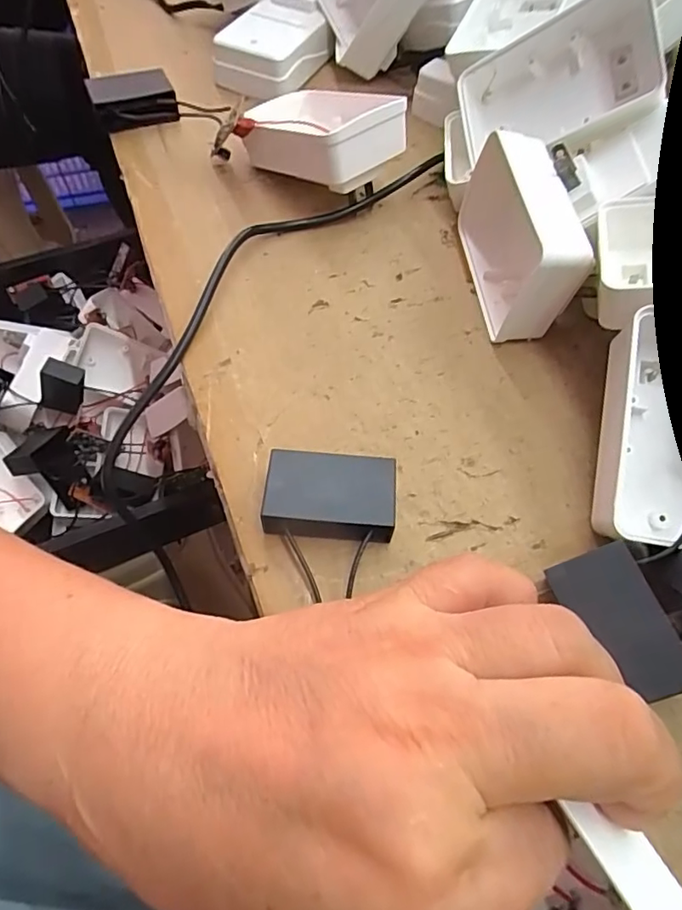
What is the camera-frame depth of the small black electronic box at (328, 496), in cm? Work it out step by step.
Opposite edges: (264, 490), (396, 501)
Physical span across the view ≈ 5.1 cm
Span in the image = √((396 - 264)² + (501 - 490)²) = 132 px
Focal length ≈ 540 px
Distance = focal length · physical span / span in the image = 540 · 5.1 / 132 = 20.9 cm
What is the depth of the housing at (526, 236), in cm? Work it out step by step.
Opposite edges: (491, 133), (550, 327)
Physical span across the view ≈ 9.6 cm
Span in the image = √((550 - 491)² + (327 - 133)²) = 203 px
Distance = focal length · physical span / span in the image = 540 · 9.6 / 203 = 25.5 cm
